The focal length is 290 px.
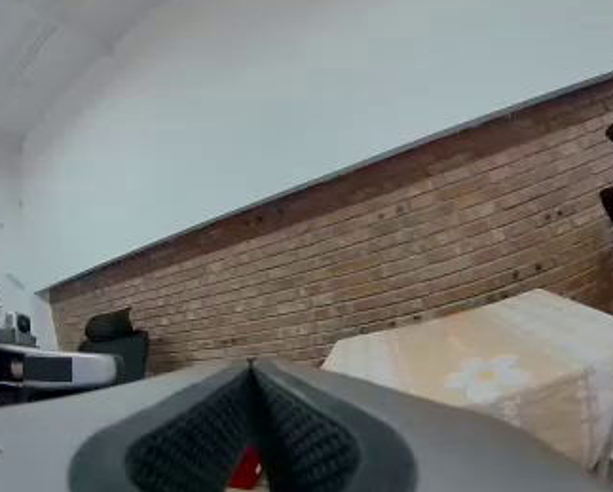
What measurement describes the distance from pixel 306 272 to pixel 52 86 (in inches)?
107.58

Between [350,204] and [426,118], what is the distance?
496 mm

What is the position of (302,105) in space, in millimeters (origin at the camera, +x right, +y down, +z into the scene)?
(-2, -653, 1257)

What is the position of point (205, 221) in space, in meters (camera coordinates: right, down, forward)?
(-0.516, -0.125, 1.415)

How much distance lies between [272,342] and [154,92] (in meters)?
1.681

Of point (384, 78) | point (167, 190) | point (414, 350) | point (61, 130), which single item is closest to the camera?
point (414, 350)

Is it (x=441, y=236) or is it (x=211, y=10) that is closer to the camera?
(x=441, y=236)

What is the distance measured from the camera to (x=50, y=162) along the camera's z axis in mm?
1899

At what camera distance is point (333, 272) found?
4.484ft

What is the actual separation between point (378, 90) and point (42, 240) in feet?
9.397

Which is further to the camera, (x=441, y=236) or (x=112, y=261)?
(x=112, y=261)

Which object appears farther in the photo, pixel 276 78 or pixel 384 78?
pixel 276 78

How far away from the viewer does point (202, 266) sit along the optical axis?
62.15 inches

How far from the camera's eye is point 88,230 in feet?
5.610

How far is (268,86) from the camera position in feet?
4.264

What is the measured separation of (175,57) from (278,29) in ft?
2.323

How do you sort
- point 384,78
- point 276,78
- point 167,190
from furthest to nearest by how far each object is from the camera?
1. point 167,190
2. point 276,78
3. point 384,78

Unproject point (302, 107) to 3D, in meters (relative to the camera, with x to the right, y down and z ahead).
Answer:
(-0.002, -0.643, 1.257)

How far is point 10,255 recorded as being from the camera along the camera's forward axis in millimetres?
1940

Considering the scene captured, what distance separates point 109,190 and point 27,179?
5.168ft

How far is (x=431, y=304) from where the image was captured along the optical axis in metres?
1.247

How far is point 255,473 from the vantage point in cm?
136.5

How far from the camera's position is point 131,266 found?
5.766 feet
